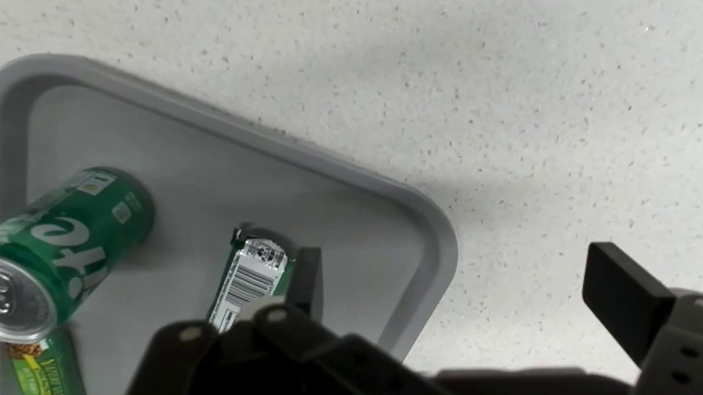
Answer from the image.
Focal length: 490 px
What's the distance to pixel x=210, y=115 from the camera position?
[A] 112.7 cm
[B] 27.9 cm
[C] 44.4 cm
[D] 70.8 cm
[B] 27.9 cm
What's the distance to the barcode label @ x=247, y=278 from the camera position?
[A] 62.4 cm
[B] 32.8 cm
[B] 32.8 cm
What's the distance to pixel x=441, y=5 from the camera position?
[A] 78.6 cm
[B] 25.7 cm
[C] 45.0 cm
[B] 25.7 cm
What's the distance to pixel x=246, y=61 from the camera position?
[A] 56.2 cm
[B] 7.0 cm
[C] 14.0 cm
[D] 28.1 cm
[D] 28.1 cm
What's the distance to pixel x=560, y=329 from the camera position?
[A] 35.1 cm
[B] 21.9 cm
[A] 35.1 cm
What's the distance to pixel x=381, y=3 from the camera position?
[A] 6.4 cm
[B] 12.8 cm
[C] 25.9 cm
[C] 25.9 cm
